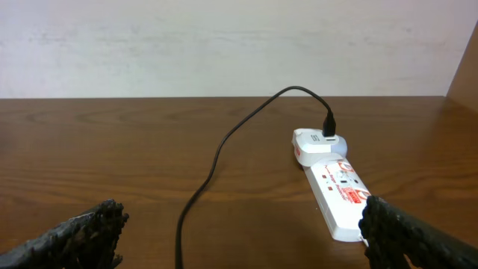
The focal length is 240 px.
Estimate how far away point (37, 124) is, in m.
0.51
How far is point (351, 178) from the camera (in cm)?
31.8
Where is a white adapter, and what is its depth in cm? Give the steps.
Pixel: (339, 189)
Endpoints: (312, 129), (360, 235)
Span in the image = sqrt((360 - 312)^2 + (235 - 129)^2) = 116 px
True span: about 15.7 cm
Depth = focal length * true span / span in the image = 240 * 15.7 / 116 = 32.5 cm
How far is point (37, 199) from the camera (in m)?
0.33
